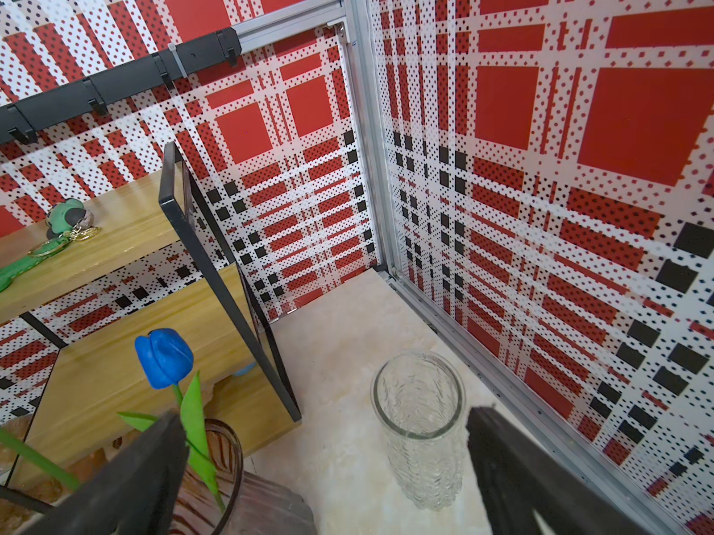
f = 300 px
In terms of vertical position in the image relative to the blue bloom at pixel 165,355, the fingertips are further down.
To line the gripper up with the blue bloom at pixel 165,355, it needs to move 12 centimeters to the left.
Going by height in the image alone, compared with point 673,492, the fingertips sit higher.
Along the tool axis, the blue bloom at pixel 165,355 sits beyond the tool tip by 11 centimeters.
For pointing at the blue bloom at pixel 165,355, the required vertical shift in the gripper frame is down.
